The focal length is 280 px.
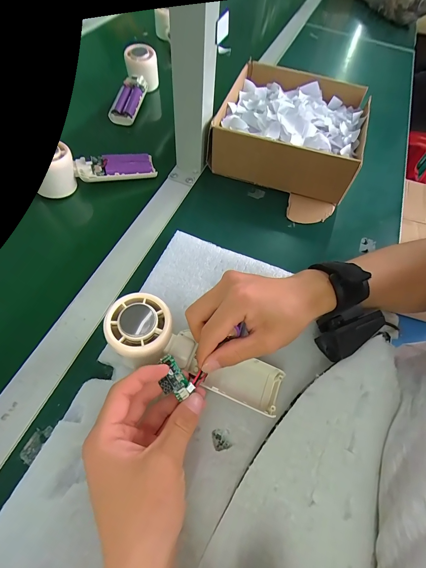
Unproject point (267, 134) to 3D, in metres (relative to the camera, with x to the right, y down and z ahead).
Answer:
(0.075, -0.206, 0.391)

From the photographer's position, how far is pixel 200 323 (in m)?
0.24

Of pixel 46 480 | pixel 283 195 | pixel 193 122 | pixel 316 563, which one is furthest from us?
pixel 283 195

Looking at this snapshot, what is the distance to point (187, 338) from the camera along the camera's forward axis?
0.843ft

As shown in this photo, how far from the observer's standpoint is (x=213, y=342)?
0.759ft

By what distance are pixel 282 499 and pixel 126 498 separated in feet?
0.40

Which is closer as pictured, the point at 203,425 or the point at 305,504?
the point at 305,504

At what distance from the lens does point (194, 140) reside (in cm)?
39.2

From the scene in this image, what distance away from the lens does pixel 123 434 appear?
0.642 feet

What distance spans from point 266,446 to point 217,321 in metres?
0.11

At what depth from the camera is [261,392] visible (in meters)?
0.26

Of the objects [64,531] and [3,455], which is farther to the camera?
[3,455]

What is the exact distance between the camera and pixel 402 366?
1.048 ft

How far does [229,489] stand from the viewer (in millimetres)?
231

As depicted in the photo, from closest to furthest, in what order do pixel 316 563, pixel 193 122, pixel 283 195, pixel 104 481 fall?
pixel 104 481 < pixel 316 563 < pixel 193 122 < pixel 283 195

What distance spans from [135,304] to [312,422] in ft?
0.59

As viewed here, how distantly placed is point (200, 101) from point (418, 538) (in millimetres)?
444

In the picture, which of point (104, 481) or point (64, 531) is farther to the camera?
point (64, 531)

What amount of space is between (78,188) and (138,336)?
0.920 ft

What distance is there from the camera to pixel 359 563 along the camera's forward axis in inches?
8.08

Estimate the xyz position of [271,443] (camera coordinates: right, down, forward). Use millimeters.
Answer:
(48, 132, 233)

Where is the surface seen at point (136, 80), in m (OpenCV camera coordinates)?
(-0.135, -0.359, 0.500)

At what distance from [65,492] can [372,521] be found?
0.24 metres
